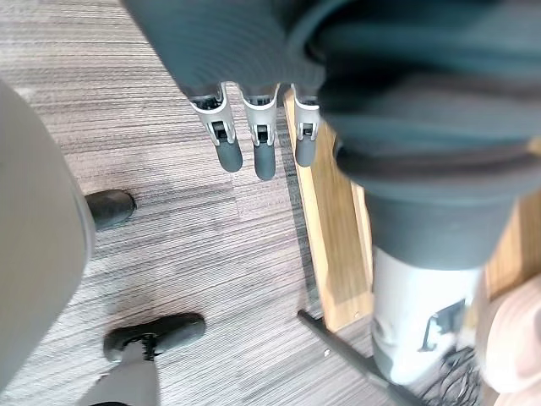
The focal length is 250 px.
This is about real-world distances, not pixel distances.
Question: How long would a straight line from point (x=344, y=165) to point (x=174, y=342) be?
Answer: 56.9cm

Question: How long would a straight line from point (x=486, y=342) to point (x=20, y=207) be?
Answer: 38.0cm

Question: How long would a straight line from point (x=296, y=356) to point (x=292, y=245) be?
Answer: 29.3cm

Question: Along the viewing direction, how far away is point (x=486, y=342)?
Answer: 23.0cm

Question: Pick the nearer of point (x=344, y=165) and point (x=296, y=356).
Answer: point (x=344, y=165)

